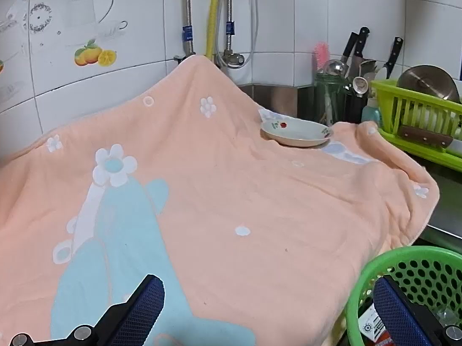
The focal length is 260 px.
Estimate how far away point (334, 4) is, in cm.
68.5
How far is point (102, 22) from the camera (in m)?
0.355
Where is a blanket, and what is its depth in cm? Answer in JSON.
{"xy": [258, 235], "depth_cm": 34.0}
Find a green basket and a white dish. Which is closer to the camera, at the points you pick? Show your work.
Green basket: at (436, 277), depth ≈ 36.4 cm
White dish: at (296, 128), depth ≈ 68.3 cm
Depths: 36.4 < 68.3
Closer: green basket
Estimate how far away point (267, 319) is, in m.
0.236
